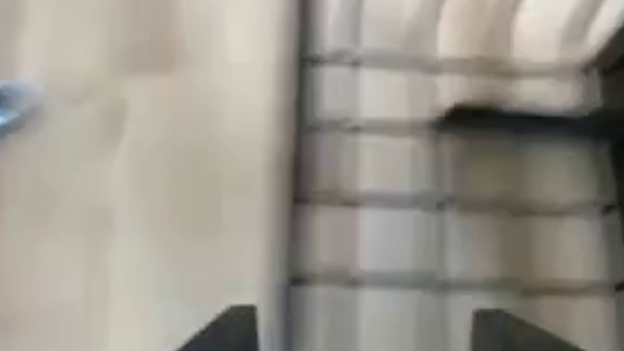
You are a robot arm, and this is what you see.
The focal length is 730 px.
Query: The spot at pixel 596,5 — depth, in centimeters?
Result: 34.7 centimeters
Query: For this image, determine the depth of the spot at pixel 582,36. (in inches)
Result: 13.2 inches
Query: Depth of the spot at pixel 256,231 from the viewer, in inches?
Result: 10.9 inches
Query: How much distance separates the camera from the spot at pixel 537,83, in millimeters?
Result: 322 millimeters
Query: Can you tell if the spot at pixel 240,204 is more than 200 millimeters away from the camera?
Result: Yes
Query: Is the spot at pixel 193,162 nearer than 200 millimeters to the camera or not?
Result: No
